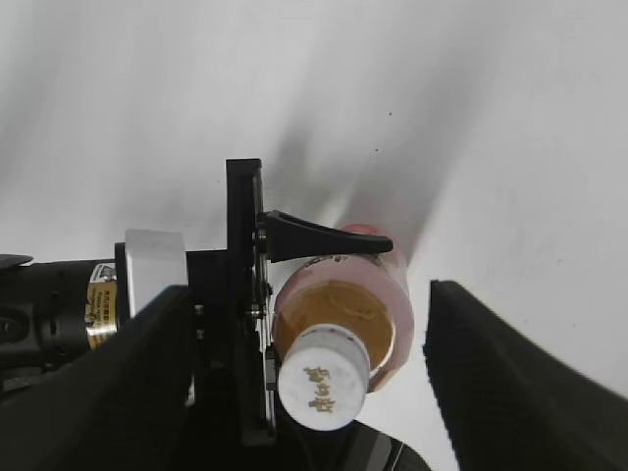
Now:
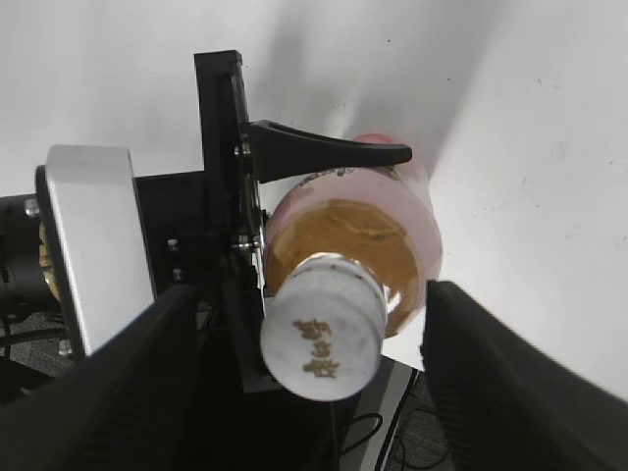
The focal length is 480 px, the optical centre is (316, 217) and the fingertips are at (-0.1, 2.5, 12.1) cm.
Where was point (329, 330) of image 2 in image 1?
[329, 375]
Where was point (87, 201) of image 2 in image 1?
[153, 272]
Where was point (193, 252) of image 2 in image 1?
[215, 316]
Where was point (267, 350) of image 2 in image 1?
[282, 390]
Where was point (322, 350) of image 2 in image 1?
[323, 390]
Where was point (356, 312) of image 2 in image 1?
[349, 362]
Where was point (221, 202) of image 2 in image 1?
[239, 276]
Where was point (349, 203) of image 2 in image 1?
[344, 284]
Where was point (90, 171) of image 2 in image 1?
[157, 250]
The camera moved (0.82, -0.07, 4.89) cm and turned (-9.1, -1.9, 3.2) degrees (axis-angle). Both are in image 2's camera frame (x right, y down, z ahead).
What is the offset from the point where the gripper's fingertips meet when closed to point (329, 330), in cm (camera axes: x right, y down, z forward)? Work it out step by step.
Same point in image 1: (329, 375)
Lens distortion: small
With the camera's turn undone = (329, 375) rotated by (9.1, 1.9, -3.2) degrees = (351, 293)
Parallax in y = 293 - 330 = -37 px
Pixels from centre = 293 - 217 = 76 px
Depth = (focal length * move down - pixels from centre * move ahead) / parallax = (480 * (-0.07) - 76 * 4.89) / (-37) = (-33.6 - 371.64) / (-37) = -405.24 / (-37) = 11.0 cm
Right of the camera = (x - centre x) * depth / focal length = (329 - 316) * 11.0 / 480 = 0.3 cm
Down from the camera = (y - centre y) * depth / focal length = (330 - 217) * 11.0 / 480 = 2.6 cm
Offset = (right, down, depth) - fingertips = (0.3, 2.6, 11.0) - (-0.1, 2.5, 12.1) = (0.4, 0.1, -1.1) cm
Is that point where the fingertips would close? yes
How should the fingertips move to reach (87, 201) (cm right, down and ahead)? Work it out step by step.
Same point in image 1: (153, 272)
Lens distortion: small
With the camera's turn undone = (153, 272) rotated by (9.1, 1.9, -3.2) degrees = (173, 204)
Parallax in x = 173 - 87 = 86 px
Pixels from centre = 173 - 316 = -143 px
Depth = (focal length * move right - pixels from centre * move ahead) / parallax = (480 * 0.82 - (-143) * 4.89) / 86 = (393.6 - (-699.27)) / 86 = 1092.87 / 86 = 12.7 cm
Right of the camera = (x - centre x) * depth / focal length = (87 - 316) * 12.7 / 480 = -6.1 cm
Down from the camera = (y - centre y) * depth / focal length = (201 - 217) * 12.7 / 480 = -0.4 cm
Offset = (right, down, depth) - fingertips = (-6.1, -0.4, 12.7) - (-0.1, 2.5, 12.1) = (-6.0, -2.9, 0.6) cm
Is that point where the fingertips would close? no
